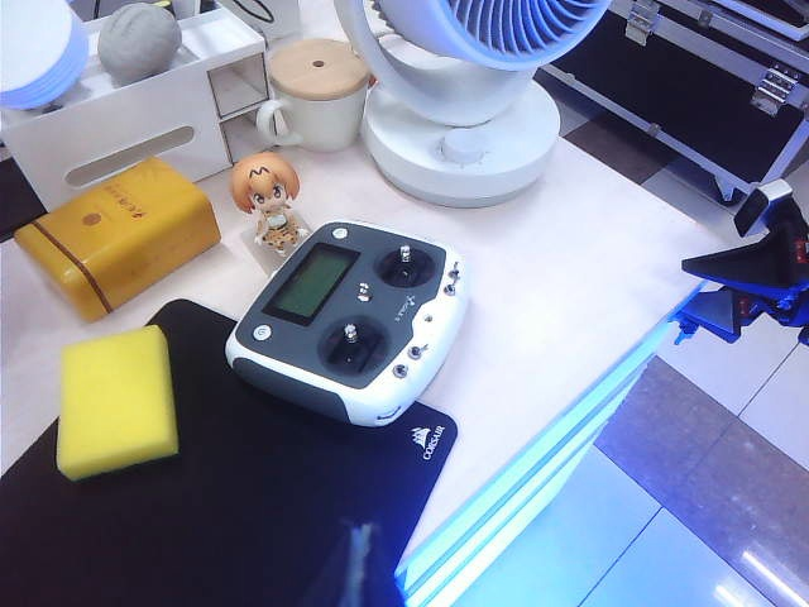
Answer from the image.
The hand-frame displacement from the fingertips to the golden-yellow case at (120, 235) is 232 mm left, 97 mm down and 366 mm forward.
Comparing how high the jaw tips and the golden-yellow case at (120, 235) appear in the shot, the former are lower.
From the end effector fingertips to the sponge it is 369 mm.
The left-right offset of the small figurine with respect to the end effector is 118 mm left.
